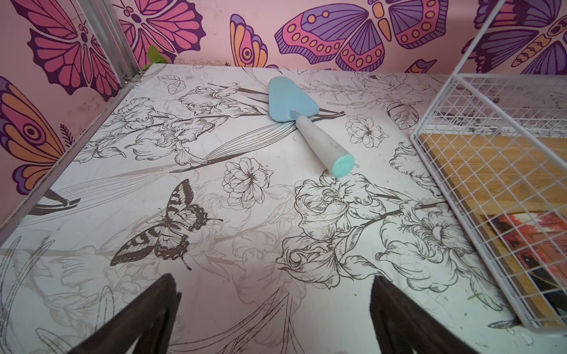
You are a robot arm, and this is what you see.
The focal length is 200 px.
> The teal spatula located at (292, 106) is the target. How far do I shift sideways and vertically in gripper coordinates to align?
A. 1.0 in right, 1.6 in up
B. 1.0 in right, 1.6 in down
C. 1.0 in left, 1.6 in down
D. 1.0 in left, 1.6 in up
A
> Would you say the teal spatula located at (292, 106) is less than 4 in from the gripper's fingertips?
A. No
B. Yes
A
